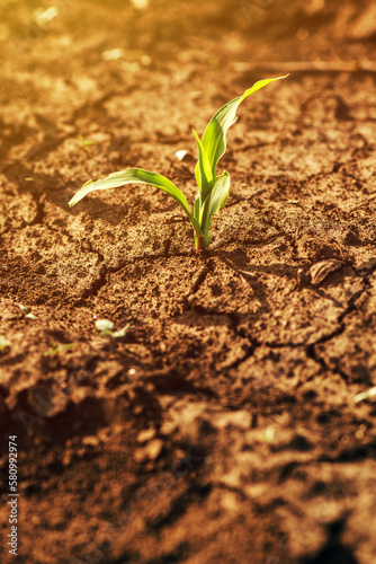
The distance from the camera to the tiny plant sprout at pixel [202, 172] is 31.1 cm.
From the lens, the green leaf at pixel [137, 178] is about 30.3 cm away.
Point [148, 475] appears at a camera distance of 25.7 cm.
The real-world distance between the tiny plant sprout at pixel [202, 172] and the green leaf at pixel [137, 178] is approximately 3.3 cm.
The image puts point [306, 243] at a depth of 33.7 cm.
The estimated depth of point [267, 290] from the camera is 31.7 cm.
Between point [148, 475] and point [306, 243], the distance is 15.1 cm.
